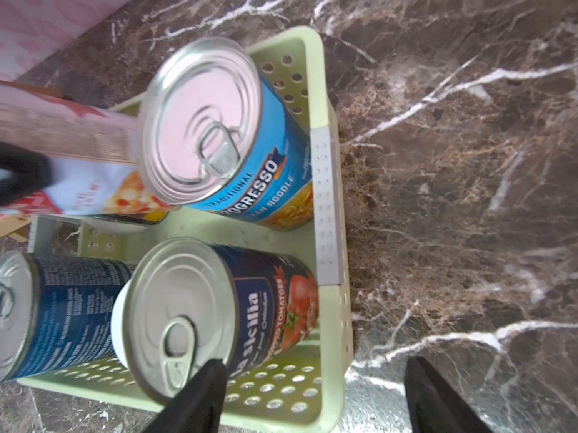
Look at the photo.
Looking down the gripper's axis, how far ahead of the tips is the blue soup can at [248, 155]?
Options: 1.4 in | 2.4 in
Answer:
2.4 in
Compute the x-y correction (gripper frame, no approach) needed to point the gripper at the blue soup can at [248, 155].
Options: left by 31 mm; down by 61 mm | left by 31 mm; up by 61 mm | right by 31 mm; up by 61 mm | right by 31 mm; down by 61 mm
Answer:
left by 31 mm; up by 61 mm
